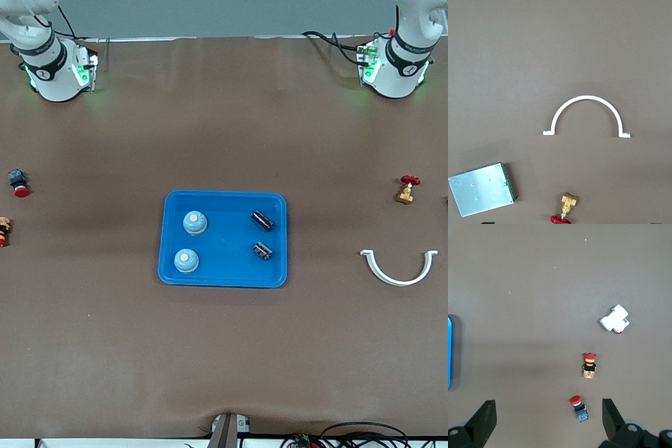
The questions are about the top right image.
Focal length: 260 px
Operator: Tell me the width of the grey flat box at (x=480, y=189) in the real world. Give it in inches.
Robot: 5.3 inches
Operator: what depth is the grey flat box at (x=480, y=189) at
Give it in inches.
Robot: 23.5 inches
